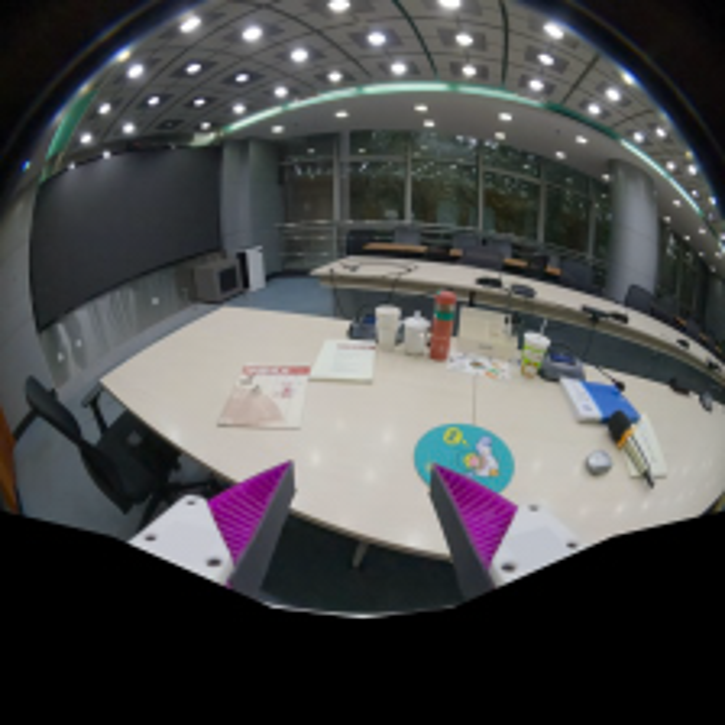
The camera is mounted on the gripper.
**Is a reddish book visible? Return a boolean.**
true

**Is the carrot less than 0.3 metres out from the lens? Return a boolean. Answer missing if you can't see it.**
missing

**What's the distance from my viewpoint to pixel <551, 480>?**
0.46 metres

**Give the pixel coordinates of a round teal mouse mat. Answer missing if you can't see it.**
<464, 451>

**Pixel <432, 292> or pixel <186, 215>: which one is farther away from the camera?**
pixel <186, 215>

